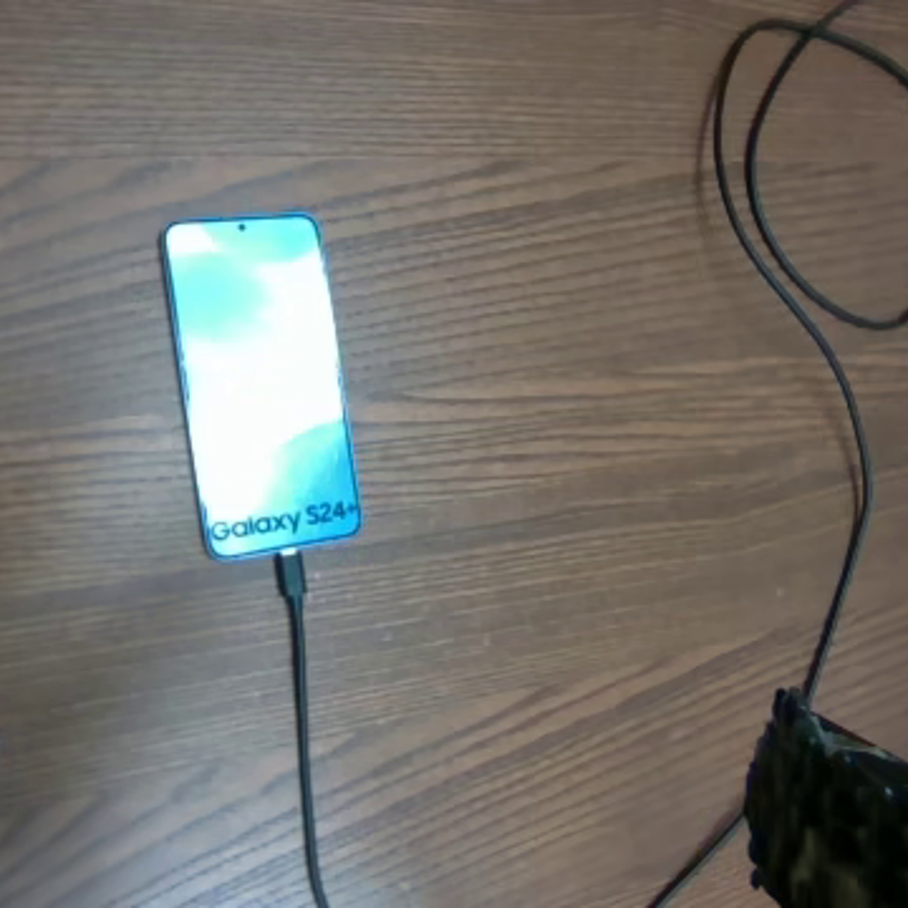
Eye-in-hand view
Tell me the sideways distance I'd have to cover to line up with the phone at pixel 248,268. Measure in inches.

left 2.3 in

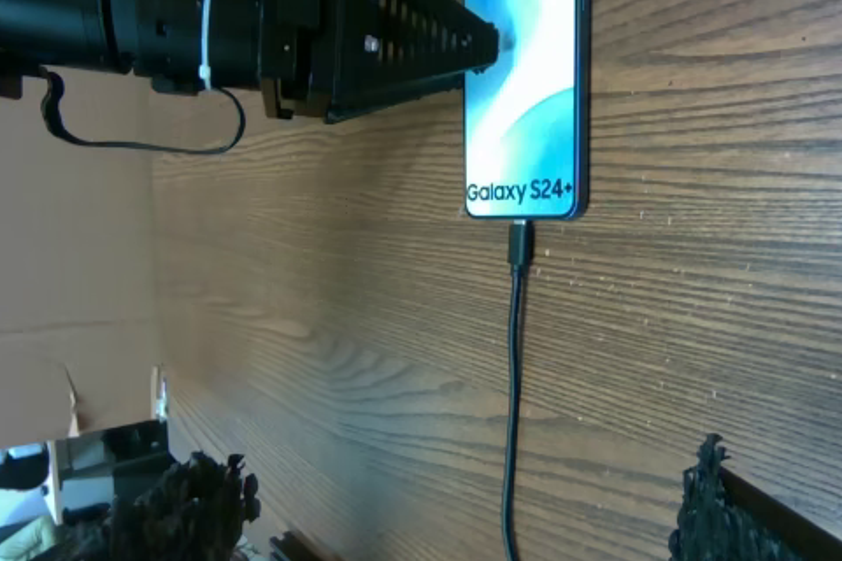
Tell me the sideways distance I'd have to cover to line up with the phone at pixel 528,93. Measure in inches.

right 1.1 in

